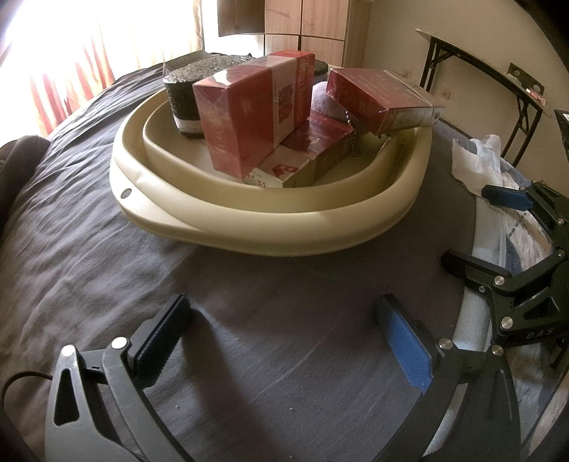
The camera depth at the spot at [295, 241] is 81 mm.
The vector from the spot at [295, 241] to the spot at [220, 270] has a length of 58 mm.
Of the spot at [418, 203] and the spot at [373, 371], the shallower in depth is the spot at [373, 371].
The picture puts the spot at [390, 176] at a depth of 116 mm.
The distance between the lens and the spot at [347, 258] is 126 mm.
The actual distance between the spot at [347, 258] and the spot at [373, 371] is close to 69 mm.
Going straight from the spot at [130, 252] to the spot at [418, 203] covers 217 mm.
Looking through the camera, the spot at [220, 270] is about 119 mm away.
